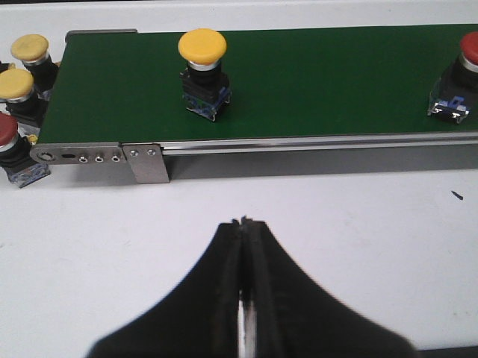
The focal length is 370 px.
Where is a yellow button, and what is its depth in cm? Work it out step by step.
Location: (202, 46)
Opposite edges: (178, 46), (225, 46)
Size in the image = 225 - 178 = 47 px
Real size ~ 3.7 cm
Depth = focal length * real size / size in the image = 370 * 3.7 / 47 = 29.1 cm
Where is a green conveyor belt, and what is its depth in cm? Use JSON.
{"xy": [359, 81], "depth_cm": 37.2}
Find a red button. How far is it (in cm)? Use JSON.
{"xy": [9, 124], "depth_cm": 33.0}
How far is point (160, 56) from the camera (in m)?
0.389
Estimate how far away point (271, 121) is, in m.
0.343
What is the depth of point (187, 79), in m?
0.314
